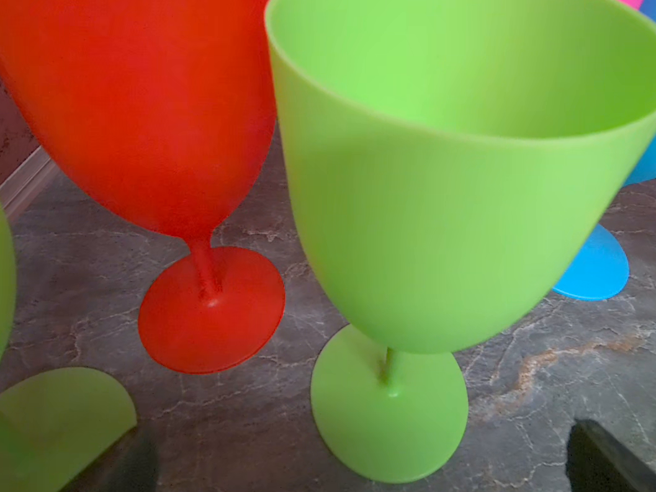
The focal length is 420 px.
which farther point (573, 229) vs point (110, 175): Point (110, 175)
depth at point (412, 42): 12 centimeters
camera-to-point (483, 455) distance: 19 centimeters
